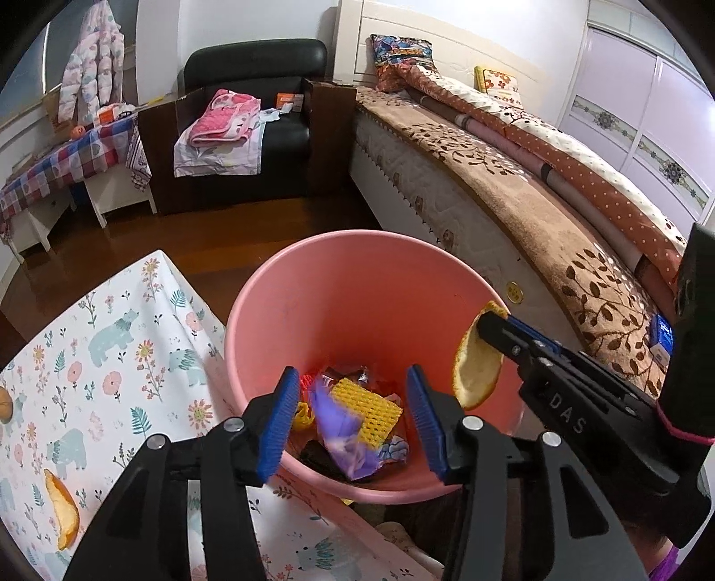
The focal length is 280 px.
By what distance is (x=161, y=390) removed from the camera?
163 mm

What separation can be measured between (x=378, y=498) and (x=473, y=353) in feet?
0.33

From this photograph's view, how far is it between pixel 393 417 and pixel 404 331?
0.10 m

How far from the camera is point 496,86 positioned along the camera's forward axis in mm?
1242

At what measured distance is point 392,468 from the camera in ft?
0.81

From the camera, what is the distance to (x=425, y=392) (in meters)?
0.10

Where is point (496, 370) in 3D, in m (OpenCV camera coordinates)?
(0.086, 0.041, 0.148)

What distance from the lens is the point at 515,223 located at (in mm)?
404

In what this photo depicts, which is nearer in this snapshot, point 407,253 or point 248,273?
point 407,253

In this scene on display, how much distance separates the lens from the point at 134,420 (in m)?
0.14

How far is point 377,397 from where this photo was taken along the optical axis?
278 millimetres

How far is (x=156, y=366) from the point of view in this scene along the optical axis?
0.17 meters

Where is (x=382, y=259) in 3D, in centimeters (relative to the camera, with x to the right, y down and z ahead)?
(2.7, -4.2, 26.4)

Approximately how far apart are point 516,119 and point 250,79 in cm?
128.0

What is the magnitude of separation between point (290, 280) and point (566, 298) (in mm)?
378

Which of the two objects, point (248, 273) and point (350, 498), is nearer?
point (350, 498)

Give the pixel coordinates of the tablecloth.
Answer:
(112,340)

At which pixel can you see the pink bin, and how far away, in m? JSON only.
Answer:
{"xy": [313, 286], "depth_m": 0.258}

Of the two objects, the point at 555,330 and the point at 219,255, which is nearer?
the point at 555,330
